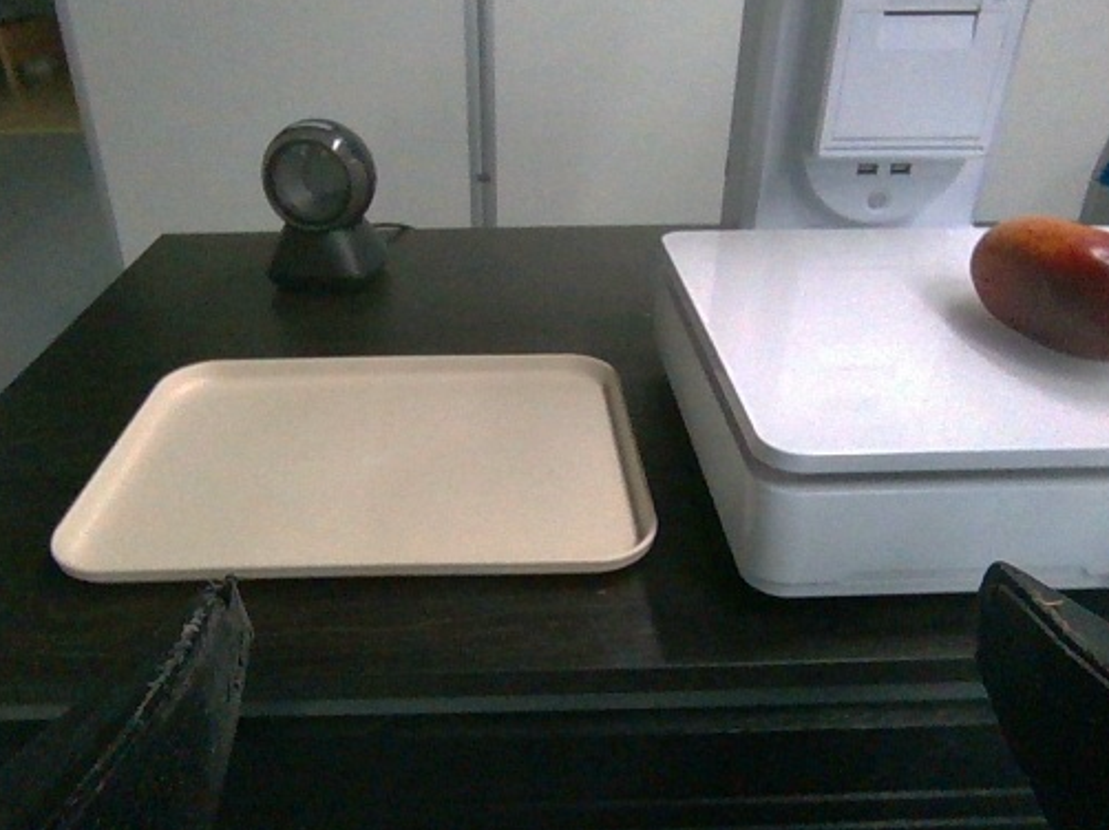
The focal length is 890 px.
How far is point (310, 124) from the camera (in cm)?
71.2
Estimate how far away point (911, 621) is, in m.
0.397
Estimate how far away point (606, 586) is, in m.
0.423
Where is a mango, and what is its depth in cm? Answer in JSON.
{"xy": [1079, 290], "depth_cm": 40.4}
